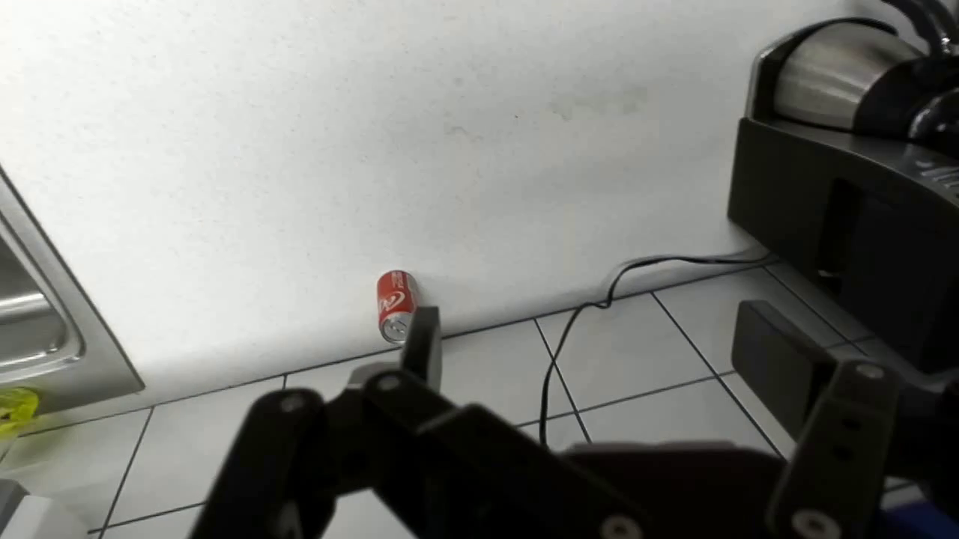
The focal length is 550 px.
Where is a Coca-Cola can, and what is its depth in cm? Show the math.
Pixel: (394, 285)
Edges: (395, 270), (399, 343)
Apparent span = sqrt((399 - 395)^2 + (343 - 270)^2) = 73 px
Real span ≈ 10.5 cm
Distance from the camera = focal length * real span / apparent span = 550 * 10.5 / 73 = 79.1 cm
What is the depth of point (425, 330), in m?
0.14
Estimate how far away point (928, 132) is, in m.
0.54
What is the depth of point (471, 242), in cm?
78.6
